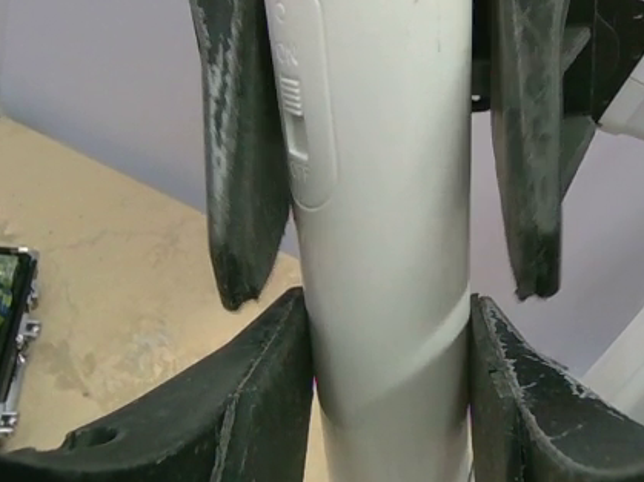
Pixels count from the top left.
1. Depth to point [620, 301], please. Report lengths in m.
0.752 meters
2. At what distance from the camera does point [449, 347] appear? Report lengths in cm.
12.2 centimeters
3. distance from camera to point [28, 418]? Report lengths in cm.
59.2 centimeters
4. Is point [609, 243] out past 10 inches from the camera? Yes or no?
yes
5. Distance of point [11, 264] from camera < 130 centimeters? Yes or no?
yes
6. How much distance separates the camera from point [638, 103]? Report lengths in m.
0.277 meters
